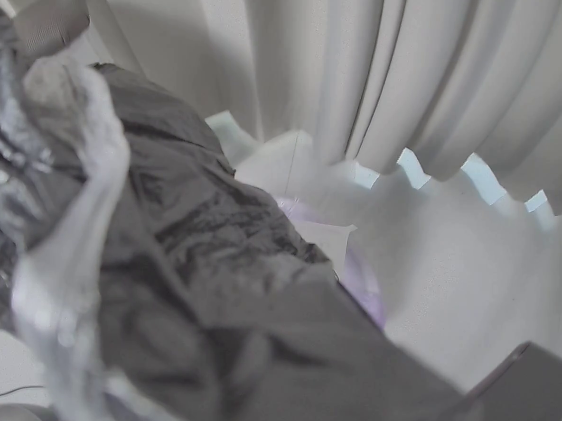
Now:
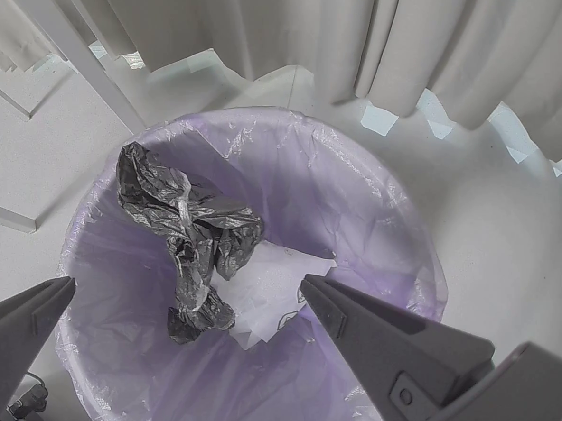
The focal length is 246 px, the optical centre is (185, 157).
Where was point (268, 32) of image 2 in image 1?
[277, 108]
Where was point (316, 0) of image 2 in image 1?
[317, 87]
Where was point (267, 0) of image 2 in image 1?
[278, 86]
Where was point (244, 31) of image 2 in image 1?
[259, 109]
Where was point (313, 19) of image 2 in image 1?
[314, 99]
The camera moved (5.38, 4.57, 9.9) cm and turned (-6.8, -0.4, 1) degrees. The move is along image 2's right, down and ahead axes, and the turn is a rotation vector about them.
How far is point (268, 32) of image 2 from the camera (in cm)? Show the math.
In image 1: (277, 108)
Lens distortion: too large to triangulate
Estimated depth ≈ 36.6 cm
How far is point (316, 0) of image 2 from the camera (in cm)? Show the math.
In image 1: (317, 87)
Lens distortion: too large to triangulate
Estimated depth ≈ 29.3 cm
